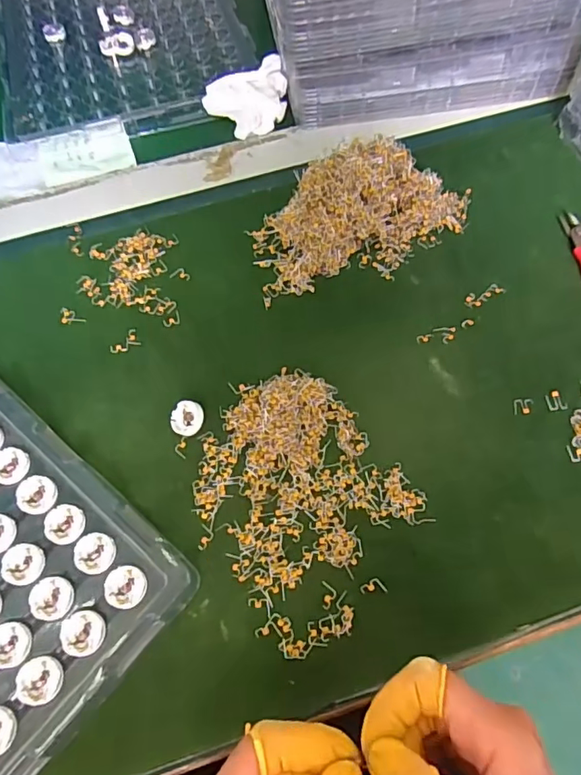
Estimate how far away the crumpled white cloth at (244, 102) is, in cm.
47.6
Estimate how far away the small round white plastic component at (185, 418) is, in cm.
34.7
